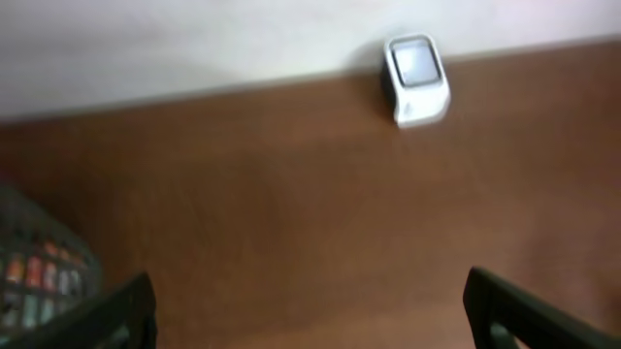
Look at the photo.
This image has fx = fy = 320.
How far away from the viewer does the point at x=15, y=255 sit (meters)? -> 0.281 meters, roughly.
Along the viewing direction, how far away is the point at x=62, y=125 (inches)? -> Close to 22.2 inches.
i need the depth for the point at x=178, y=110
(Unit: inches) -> The camera is 22.7 inches from the point at x=178, y=110.
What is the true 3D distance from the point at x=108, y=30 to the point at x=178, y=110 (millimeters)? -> About 159 millimeters apart.
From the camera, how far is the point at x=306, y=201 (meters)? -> Approximately 0.491 meters.
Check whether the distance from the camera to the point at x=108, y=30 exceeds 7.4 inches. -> Yes.
